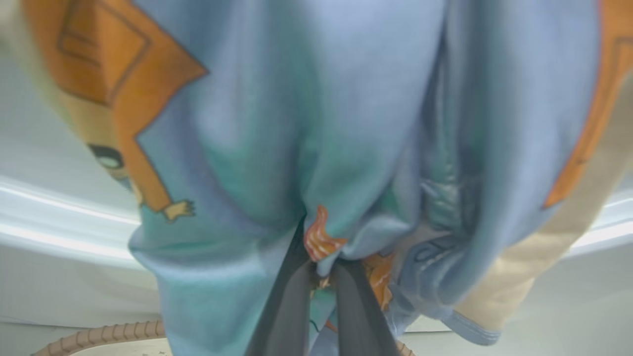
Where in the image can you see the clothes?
(316, 123)

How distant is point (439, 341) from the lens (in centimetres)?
34.0

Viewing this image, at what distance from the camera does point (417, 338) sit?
33.4cm
